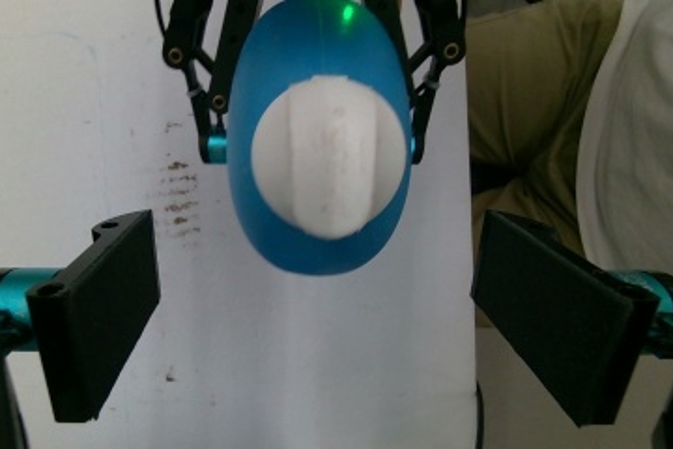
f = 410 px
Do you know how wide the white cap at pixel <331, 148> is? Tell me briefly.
The breadth of the white cap at pixel <331, 148> is about 3.3 centimetres.
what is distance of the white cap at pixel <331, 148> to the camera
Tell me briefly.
In camera coordinates, the white cap at pixel <331, 148> has a depth of 7.9 centimetres.
